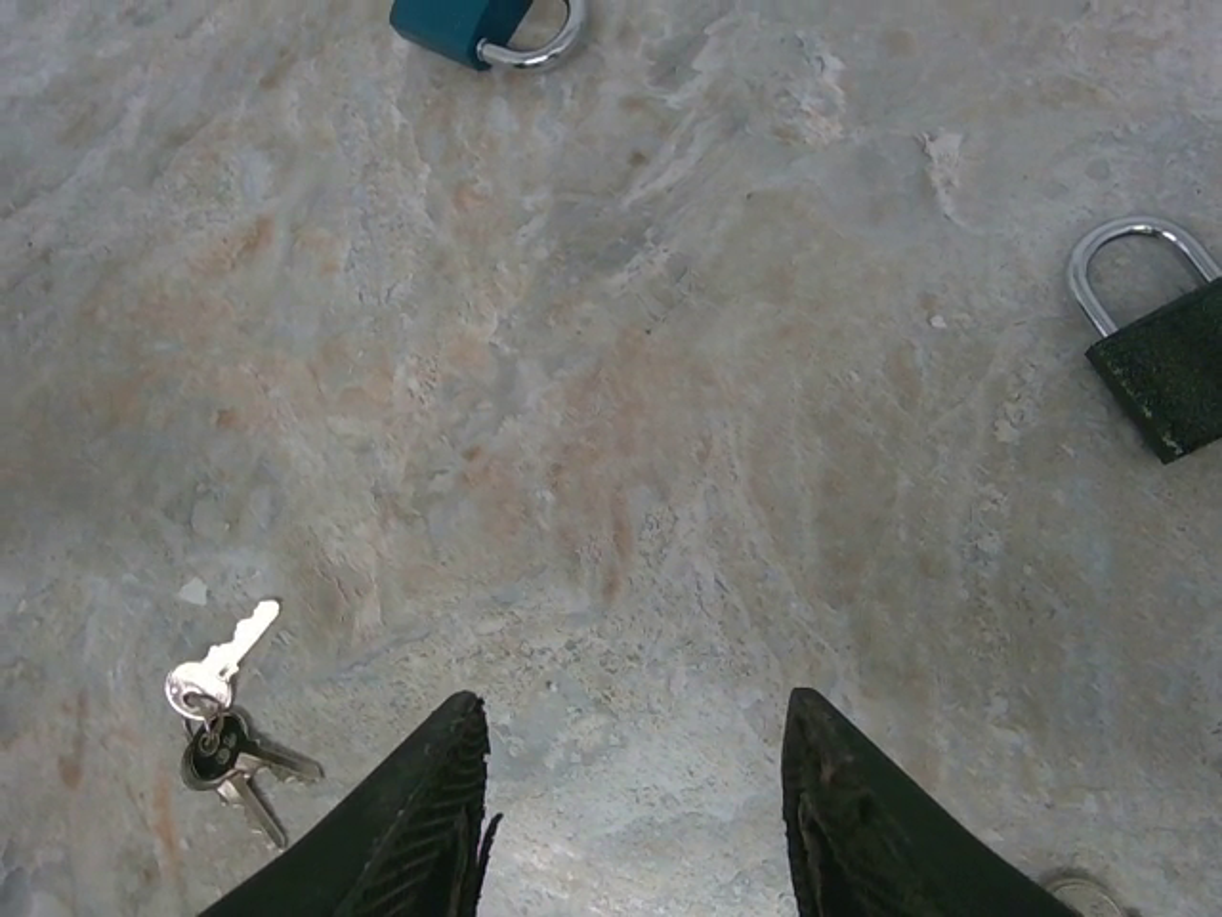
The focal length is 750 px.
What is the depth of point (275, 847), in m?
0.209
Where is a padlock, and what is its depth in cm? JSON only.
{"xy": [1159, 363], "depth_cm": 14.8}
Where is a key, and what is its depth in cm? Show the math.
Position in the image: (222, 759)
Endpoints: (231, 802), (270, 743)
Size in pixels = √((270 − 231)² + (802 − 743)²) = 71 px
True size ≈ 2.1 cm
Depth = focal length × true size ÷ size in pixels = 750 × 2.1 ÷ 71 = 22.2 cm
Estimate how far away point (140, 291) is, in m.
0.264
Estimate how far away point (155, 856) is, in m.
0.222
